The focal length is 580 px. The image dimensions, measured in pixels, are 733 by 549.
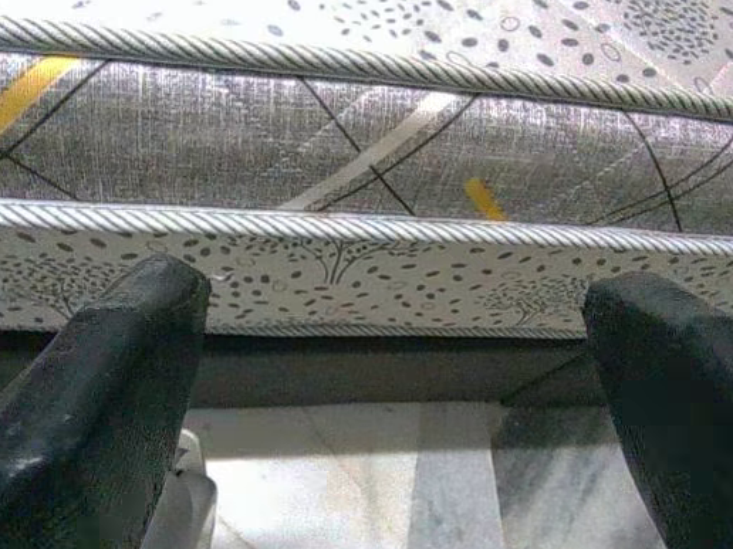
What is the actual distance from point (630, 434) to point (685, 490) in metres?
0.015

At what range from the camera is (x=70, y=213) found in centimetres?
24.3

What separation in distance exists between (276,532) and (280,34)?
0.464 metres

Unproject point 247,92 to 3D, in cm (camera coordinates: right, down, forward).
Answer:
(-4.7, -7.1, 22.3)

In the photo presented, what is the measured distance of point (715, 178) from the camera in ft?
0.947

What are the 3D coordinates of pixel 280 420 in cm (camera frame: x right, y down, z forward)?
(-8.7, 14.9, 58.9)

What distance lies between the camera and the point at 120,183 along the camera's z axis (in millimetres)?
236

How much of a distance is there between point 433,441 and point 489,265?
355 mm

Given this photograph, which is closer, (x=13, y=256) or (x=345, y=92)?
(x=345, y=92)

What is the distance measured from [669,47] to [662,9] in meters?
0.029

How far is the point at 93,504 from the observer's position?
0.199 feet

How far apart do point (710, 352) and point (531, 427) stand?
2.040 feet

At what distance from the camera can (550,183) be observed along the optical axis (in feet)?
0.897

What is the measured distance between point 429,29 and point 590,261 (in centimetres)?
15.7

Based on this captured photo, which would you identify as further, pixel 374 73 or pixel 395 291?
pixel 395 291

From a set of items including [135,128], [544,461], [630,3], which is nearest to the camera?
[135,128]

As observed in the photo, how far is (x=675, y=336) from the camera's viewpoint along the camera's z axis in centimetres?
7.6

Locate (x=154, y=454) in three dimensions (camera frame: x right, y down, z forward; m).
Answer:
(-0.029, 0.024, 0.077)

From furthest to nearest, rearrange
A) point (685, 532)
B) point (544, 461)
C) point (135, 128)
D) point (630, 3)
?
point (544, 461) > point (630, 3) > point (135, 128) > point (685, 532)

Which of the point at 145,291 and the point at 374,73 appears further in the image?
the point at 374,73

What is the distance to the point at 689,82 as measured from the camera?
11.17 inches

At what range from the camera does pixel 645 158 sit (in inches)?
10.79

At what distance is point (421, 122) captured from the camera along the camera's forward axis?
243mm
